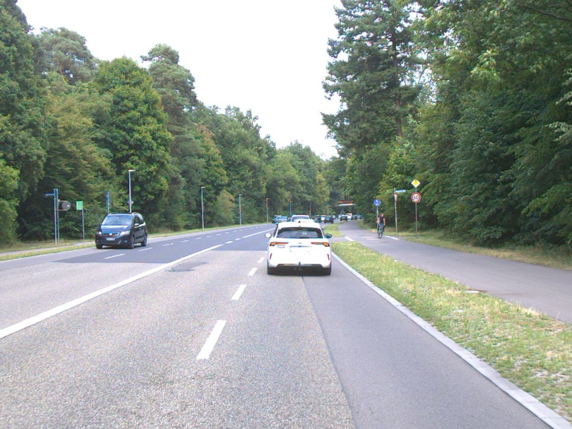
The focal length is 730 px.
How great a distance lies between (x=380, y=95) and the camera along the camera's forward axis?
70455 millimetres

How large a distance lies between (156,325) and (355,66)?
206ft

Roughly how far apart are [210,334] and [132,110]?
60.7 meters

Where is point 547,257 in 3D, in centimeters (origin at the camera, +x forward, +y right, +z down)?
(2540, 900, 141)

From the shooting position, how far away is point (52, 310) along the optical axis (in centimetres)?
1196

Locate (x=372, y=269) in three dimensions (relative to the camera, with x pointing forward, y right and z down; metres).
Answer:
(21.87, 2.58, 1.56)

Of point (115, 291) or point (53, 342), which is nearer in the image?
point (53, 342)

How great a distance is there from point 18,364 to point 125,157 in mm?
60960

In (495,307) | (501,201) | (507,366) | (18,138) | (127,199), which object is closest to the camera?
(507,366)

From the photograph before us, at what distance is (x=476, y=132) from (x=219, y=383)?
2835 cm

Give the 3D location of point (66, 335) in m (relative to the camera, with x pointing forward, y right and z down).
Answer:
(9.44, -2.86, 1.51)

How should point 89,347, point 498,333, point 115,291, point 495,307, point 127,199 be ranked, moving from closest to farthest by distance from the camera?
1. point 89,347
2. point 498,333
3. point 495,307
4. point 115,291
5. point 127,199

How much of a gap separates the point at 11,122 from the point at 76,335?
120 ft

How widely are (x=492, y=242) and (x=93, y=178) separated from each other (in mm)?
37456

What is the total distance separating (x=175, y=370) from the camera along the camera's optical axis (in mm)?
7320

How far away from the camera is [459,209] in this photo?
36.1 meters

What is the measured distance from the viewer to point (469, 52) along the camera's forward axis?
73.2ft

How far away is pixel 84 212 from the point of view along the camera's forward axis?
5784cm

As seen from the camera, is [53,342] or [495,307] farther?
[495,307]

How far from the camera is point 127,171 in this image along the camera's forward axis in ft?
219

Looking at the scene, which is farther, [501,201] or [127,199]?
[127,199]

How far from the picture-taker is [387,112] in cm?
6961

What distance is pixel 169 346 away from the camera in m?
8.58
